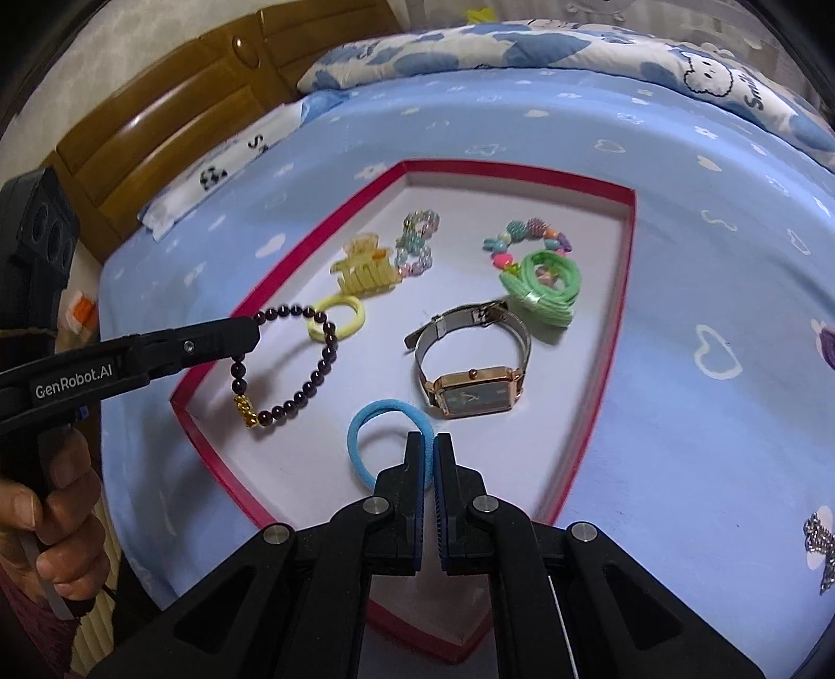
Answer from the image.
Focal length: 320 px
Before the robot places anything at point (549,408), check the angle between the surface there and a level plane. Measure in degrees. 2°
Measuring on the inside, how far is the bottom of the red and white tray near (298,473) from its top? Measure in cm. 2.1 cm
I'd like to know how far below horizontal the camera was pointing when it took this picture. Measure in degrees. 50°
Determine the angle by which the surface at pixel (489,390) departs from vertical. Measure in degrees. 12°
